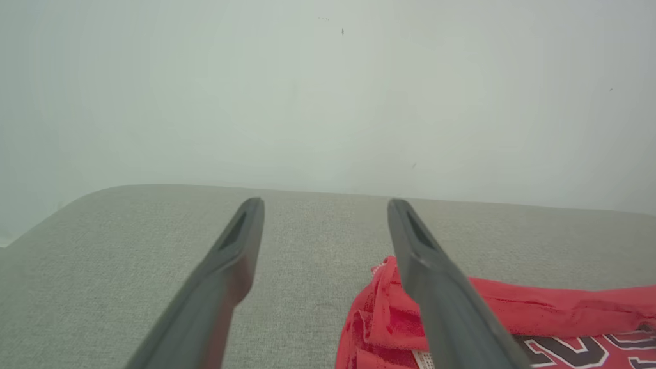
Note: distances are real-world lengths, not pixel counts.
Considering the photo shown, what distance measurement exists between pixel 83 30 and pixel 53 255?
17.33 inches

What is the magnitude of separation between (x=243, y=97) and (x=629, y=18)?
75.2 cm

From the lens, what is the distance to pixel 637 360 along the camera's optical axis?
0.242 meters

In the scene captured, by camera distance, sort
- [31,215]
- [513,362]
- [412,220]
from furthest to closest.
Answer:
[31,215] > [412,220] > [513,362]

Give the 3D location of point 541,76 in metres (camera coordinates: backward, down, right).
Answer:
(-0.623, -0.213, 0.420)

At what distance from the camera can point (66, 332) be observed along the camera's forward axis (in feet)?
0.728

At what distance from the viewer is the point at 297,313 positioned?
25.6 centimetres

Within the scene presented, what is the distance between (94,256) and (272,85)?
412 millimetres

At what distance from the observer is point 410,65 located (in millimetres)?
597

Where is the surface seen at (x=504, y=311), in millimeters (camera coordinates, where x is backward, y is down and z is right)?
(-252, 104, 145)

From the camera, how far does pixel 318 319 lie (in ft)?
0.828

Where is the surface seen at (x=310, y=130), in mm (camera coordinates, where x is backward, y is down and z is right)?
(-629, -108, -35)

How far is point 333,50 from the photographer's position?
0.577m

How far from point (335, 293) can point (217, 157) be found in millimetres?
454

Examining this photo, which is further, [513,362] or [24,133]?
[24,133]

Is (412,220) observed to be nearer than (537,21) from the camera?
Yes

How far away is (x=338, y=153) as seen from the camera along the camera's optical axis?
2.137 ft

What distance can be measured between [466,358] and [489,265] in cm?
32.0

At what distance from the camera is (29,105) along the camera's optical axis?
566mm

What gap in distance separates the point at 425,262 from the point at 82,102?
28.42 inches

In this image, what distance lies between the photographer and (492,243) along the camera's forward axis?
0.385 metres

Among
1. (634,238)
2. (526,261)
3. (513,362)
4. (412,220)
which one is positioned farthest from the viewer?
(634,238)

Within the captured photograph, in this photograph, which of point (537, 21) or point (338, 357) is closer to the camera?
point (338, 357)
